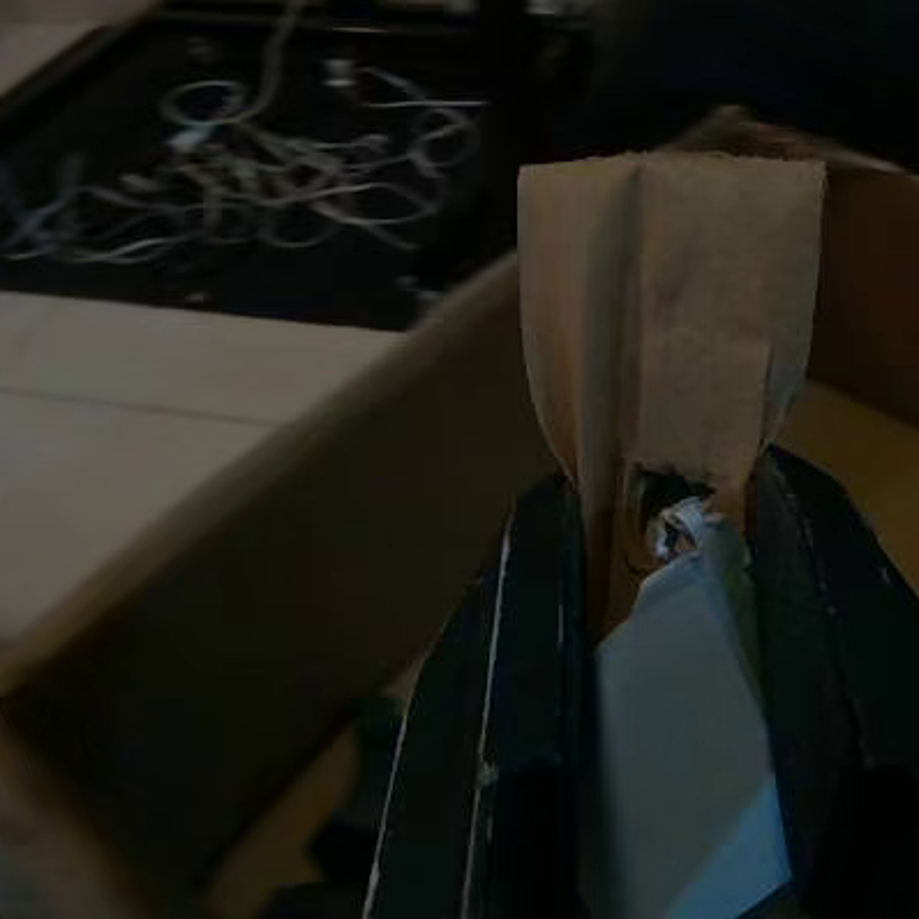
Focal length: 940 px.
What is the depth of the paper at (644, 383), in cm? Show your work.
Real size ≈ 3.1 cm
Endpoints: (531, 380), (798, 388)
Apparent size = √((798 - 531)² + (388 - 380)²) = 267 px
Distance = focal length × real size / apparent size = 940 × 3.1 / 267 = 10.9 cm
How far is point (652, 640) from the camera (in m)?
0.085
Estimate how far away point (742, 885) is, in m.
0.073
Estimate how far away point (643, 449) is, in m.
0.105
